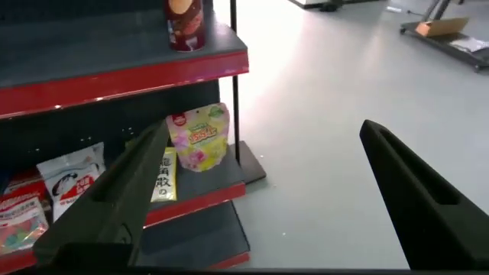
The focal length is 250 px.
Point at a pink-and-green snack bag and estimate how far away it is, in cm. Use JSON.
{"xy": [200, 137], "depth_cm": 71.4}
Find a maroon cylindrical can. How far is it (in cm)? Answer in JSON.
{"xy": [186, 18], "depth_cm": 40.3}
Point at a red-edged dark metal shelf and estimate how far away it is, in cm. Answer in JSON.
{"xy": [114, 80], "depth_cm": 39.6}
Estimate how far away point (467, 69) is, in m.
2.544
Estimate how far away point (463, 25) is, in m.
3.030
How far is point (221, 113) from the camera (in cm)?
70.7
